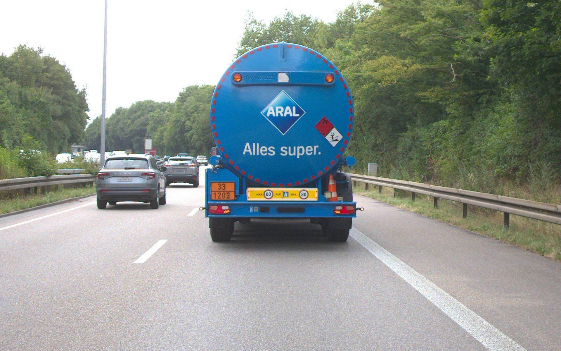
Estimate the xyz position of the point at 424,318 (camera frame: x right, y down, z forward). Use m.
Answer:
(1.40, 1.40, 9.59)

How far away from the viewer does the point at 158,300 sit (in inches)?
420

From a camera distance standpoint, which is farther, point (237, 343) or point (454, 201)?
point (454, 201)

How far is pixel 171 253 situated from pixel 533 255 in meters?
5.77

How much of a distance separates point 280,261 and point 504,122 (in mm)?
23667

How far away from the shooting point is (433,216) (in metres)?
26.1

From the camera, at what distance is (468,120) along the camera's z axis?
42252mm

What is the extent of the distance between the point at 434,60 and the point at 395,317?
40.0 metres

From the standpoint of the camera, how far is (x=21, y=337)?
8467mm

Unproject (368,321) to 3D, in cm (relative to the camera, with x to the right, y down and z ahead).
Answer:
(84, 140, 941)

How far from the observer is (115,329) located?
8789 millimetres

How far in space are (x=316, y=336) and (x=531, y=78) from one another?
2547 centimetres

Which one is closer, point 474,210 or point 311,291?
point 311,291

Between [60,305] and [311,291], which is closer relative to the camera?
[60,305]

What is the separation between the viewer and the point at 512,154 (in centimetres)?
3315

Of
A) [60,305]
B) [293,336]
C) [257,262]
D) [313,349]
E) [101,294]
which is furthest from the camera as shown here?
[257,262]

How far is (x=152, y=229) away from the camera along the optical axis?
20674 mm

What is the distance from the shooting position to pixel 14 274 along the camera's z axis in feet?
42.1

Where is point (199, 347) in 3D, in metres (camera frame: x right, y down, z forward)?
(-0.64, 1.41, 8.09)

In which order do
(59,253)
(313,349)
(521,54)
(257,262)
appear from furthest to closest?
(521,54) > (59,253) > (257,262) > (313,349)

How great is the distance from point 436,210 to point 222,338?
19.4m

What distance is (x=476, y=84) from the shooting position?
41171 millimetres

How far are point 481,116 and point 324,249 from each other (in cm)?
2666
